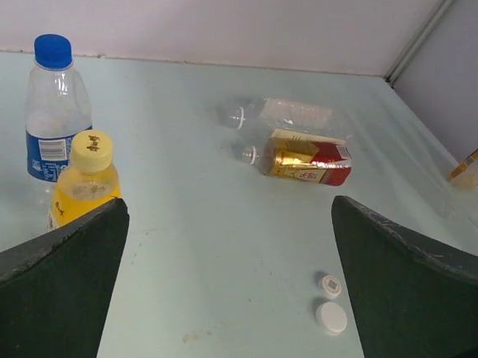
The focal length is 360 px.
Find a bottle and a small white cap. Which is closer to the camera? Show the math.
Bottle: pixel (57, 117), depth ≈ 34.6 cm
Small white cap: pixel (330, 314), depth ≈ 46.1 cm
Comparison: 34.6 < 46.1
Closer: bottle
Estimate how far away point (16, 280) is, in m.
0.076
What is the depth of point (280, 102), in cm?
65.2
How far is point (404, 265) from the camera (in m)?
0.083
